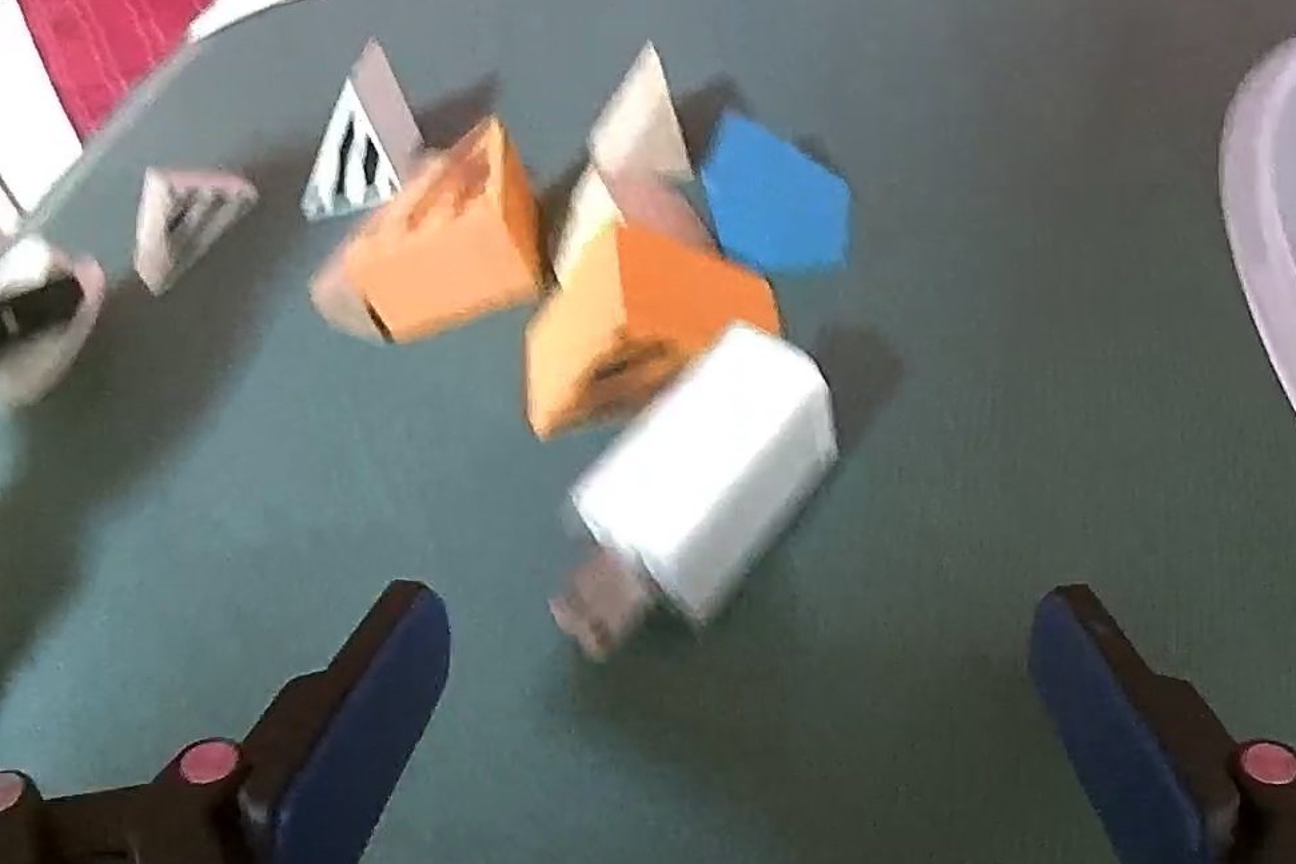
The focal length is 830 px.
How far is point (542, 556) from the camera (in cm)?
15.7
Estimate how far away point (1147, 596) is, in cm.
12.7
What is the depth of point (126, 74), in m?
0.639
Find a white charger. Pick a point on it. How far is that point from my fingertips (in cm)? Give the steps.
Where the fingertips would meet: at (743, 591), depth: about 12.9 cm
White charger: at (693, 493), depth: about 12.8 cm
Ahead = object depth - fingertip depth = 12.8 - 12.9 = -0.1 cm
Right of the fingertips: about -0.8 cm
Down from the fingertips: about -1.6 cm
Straight-line distance = sqrt(ahead^2 + right^2 + down^2) = sqrt((-0.1)^2 + (-0.8)^2 + (-1.6)^2) = 1.8 cm
